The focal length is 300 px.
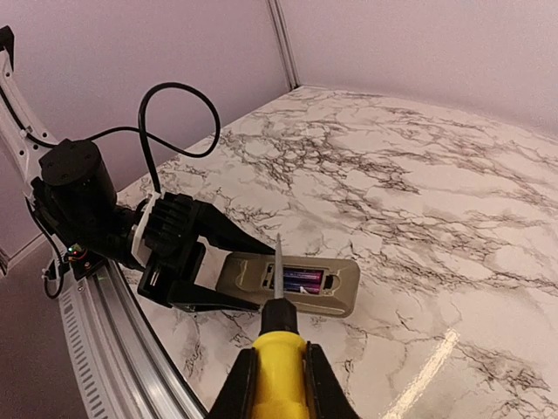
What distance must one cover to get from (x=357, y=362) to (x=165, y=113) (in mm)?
731

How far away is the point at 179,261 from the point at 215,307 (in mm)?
55

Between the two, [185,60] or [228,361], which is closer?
[228,361]

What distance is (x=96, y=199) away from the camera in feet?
0.741

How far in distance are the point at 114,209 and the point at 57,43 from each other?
55.7cm

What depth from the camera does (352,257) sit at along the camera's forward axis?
13.68 inches

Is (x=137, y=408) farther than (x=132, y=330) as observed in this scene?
No

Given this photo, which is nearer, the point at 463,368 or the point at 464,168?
the point at 463,368

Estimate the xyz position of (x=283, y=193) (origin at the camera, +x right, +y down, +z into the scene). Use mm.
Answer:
(18, -23, 480)

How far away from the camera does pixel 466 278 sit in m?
0.276

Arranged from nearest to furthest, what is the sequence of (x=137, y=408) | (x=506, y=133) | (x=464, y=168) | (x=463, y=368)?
(x=463, y=368) < (x=137, y=408) < (x=464, y=168) < (x=506, y=133)

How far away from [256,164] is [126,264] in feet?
1.163

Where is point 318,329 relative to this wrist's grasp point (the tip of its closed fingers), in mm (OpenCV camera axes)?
(45, 72, 192)

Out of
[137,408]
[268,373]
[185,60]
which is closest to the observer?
[268,373]

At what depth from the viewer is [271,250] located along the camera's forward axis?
0.275 metres

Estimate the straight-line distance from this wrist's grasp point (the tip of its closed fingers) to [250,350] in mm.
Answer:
13

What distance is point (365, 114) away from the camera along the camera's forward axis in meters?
0.636

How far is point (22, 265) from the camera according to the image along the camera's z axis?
526 millimetres

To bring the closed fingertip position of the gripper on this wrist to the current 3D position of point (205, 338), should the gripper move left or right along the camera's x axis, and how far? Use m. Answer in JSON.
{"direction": "left", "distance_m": 0.077}

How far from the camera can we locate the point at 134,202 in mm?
588

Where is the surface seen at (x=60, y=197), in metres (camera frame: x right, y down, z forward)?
(-0.175, -0.008, 0.206)

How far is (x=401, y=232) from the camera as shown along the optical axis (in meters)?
0.355

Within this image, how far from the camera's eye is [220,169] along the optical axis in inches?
23.40

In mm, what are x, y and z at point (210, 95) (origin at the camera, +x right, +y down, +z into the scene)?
(-177, -321, 812)

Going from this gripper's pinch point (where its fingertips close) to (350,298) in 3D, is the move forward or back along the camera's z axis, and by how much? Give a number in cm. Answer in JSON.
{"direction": "forward", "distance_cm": 12.3}

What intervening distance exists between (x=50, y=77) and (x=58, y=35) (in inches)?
3.94

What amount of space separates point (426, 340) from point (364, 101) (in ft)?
1.972
